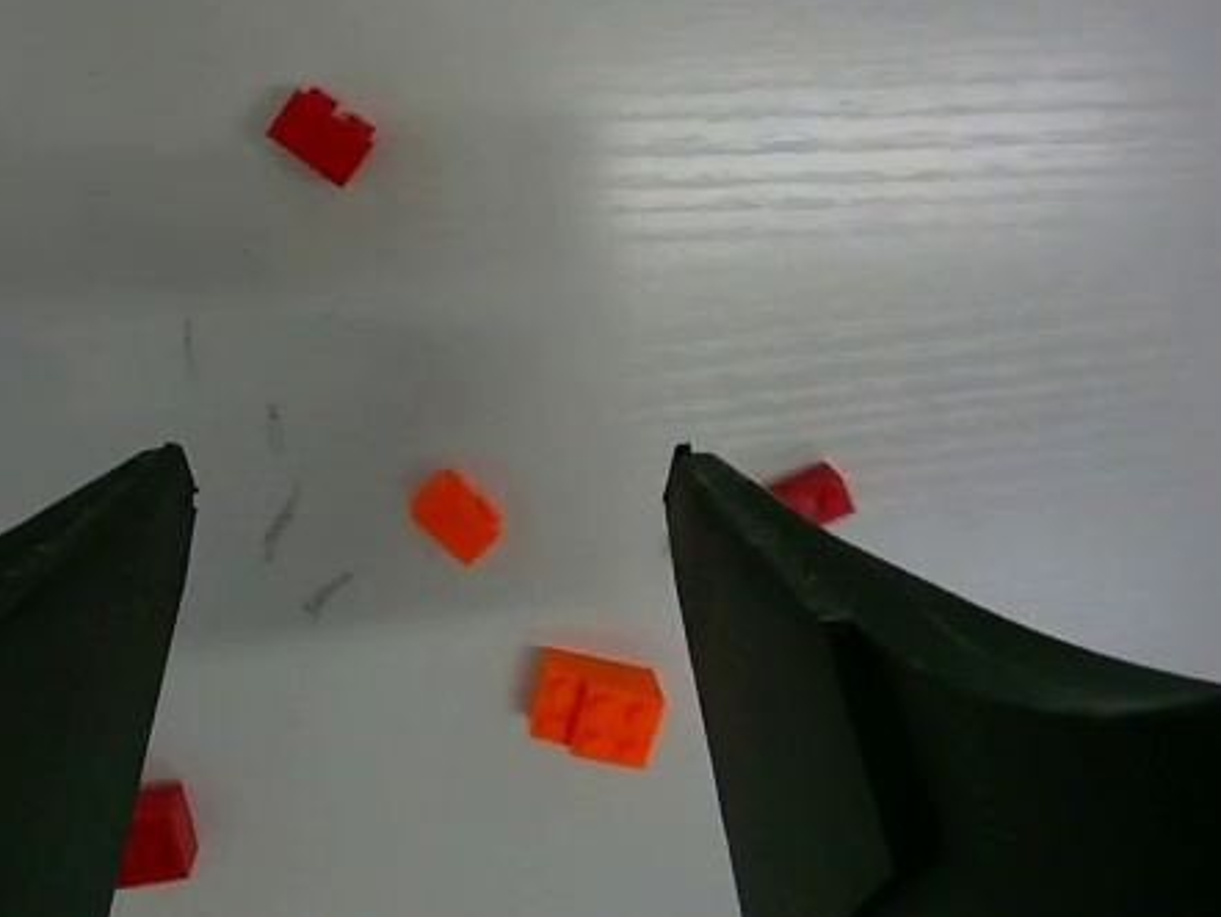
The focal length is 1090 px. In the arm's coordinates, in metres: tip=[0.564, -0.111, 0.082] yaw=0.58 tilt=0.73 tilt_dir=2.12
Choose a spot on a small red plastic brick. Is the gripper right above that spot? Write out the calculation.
Small red plastic brick: at (327, 136)
Where the gripper would land: (432, 388)
Gap right in the picture ≈ -0.016 m
Gap up in the picture ≈ 0.048 m
Picture right, in the arm's axes = (cos(yaw), sin(yaw)) = (cos(0.58), sin(0.58)) = (0.836, 0.548)
Picture up, in the arm's axes = (-sin(yaw), cos(yaw)) = (-0.548, 0.836)
Move = gap right * picture right + gap up * picture up = -0.016 * (0.836, 0.548) + 0.048 * (-0.548, 0.836) = (-0.040, 0.031) m
New position = tip + move = (0.564, -0.111) + (-0.040, 0.031) = (0.524, -0.080) m
Distance to move = sqrt((-0.040)^2 + 0.031^2) = 0.051 m
Lined up (within 0.02 m)? 0.051 >= 0.02, so no
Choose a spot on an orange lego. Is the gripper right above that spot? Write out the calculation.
Orange lego: at (448, 509)
Where the gripper would land: (432, 388)
Gap right in the picture ≈ 0.004 m
Gap up in the picture ≈ -0.024 m
Picture right, in the arm's axes = (cos(yaw), sin(yaw)) = (cos(0.58), sin(0.58)) = (0.836, 0.548)
Picture up, in the arm's axes = (-sin(yaw), cos(yaw)) = (-0.548, 0.836)
Move = gap right * picture right + gap up * picture up = 0.004 * (0.836, 0.548) + (-0.024) * (-0.548, 0.836) = (0.016, -0.018) m
New position = tip + move = (0.564, -0.111) + (0.016, -0.018) = (0.580, -0.129) m
Distance to move = sqrt(0.016^2 + (-0.018)^2) = 0.024 m
Lined up (within 0.02 m)? 0.024 >= 0.02, so no
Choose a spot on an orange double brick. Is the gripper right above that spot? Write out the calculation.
Orange double brick: at (595, 708)
Where the gripper would land: (432, 388)
Gap right in the picture ≈ 0.031 m
Gap up in the picture ≈ -0.064 m
Picture right, in the arm's axes = (cos(yaw), sin(yaw)) = (cos(0.58), sin(0.58)) = (0.836, 0.548)
Picture up, in the arm's axes = (-sin(yaw), cos(yaw)) = (-0.548, 0.836)
Move = gap right * picture right + gap up * picture up = 0.031 * (0.836, 0.548) + (-0.064) * (-0.548, 0.836) = (0.061, -0.037) m
New position = tip + move = (0.564, -0.111) + (0.061, -0.037) = (0.625, -0.148) m
Distance to move = sqrt(0.061^2 + (-0.037)^2) = 0.071 m
Lined up (within 0.02 m)? 0.071 >= 0.02, so no
